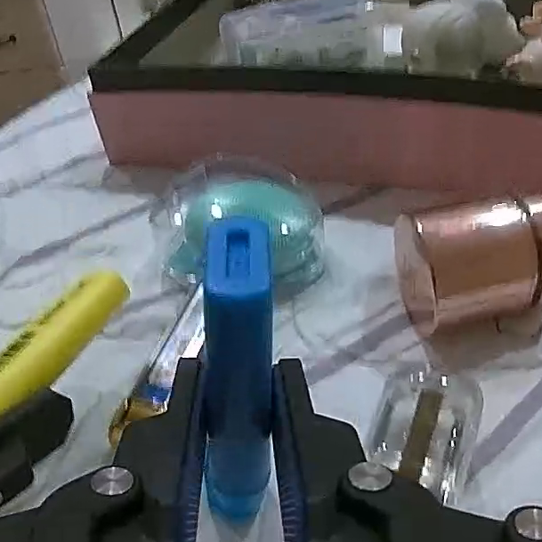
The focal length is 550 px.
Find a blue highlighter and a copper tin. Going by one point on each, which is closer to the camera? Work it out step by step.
Blue highlighter: at (238, 342), depth: about 8.9 cm
Copper tin: at (482, 262), depth: about 16.2 cm
Comparison: 8.9 < 16.2
Closer: blue highlighter
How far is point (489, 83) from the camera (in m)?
0.200
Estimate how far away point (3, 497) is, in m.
0.108
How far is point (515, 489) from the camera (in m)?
0.134
